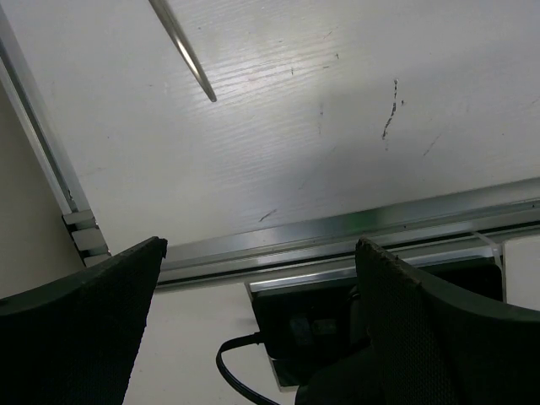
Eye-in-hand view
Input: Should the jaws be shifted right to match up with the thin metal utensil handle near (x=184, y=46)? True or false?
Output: false
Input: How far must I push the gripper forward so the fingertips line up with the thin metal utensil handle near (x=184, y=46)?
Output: Approximately 16 centimeters.
